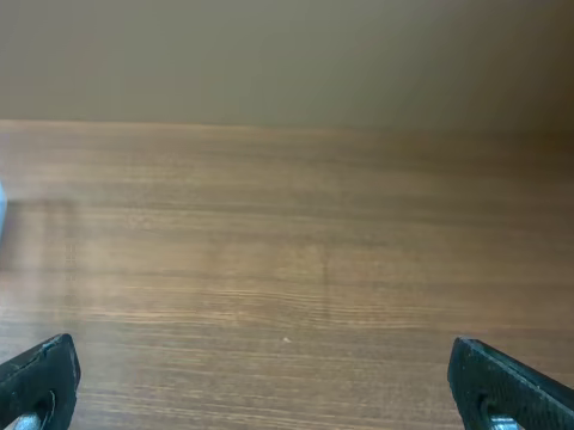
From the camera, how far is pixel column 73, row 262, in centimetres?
It's roughly 35 centimetres from the lens.
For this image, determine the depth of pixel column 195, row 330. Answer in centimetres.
Approximately 30 centimetres.
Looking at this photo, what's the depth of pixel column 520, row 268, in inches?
It's 15 inches away.
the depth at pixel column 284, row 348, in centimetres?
That's 29 centimetres.
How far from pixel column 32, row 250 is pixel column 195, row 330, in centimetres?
I get 19 centimetres.
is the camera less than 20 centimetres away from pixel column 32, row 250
No.
